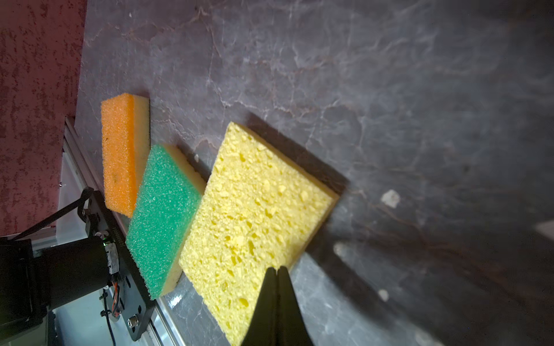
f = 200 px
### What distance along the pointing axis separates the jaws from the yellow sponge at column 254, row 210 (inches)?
1.1 in.

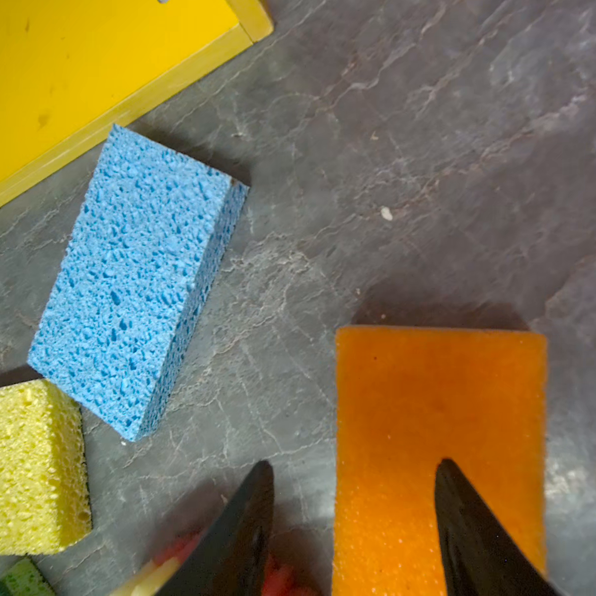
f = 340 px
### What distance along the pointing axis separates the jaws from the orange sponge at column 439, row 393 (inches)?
1.0 in.

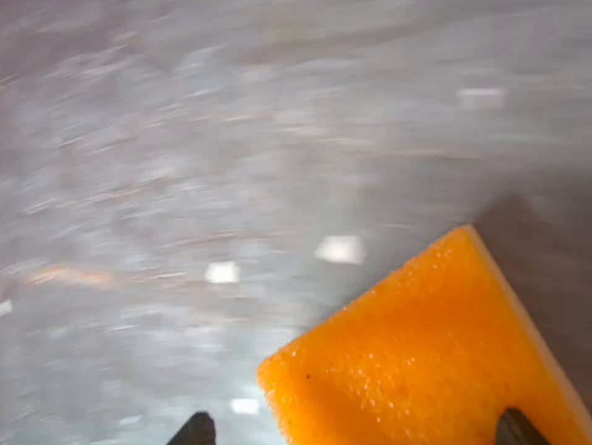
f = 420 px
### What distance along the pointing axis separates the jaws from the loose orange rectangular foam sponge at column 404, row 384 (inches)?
0.3 in.

